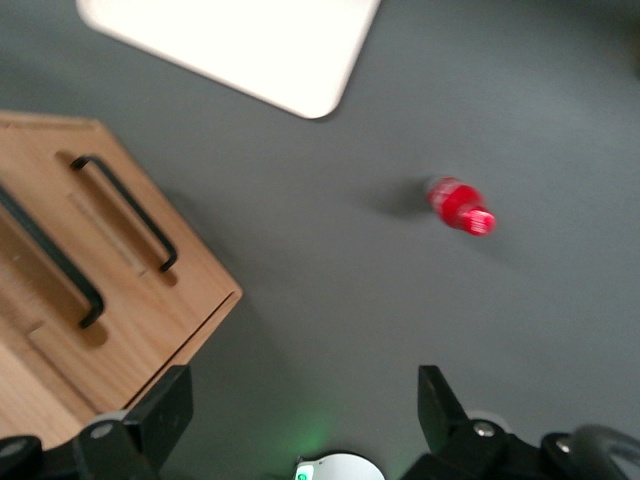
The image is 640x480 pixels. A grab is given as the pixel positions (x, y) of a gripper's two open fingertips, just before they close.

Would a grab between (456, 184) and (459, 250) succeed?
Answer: Yes

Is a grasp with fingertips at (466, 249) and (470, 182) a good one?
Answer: Yes

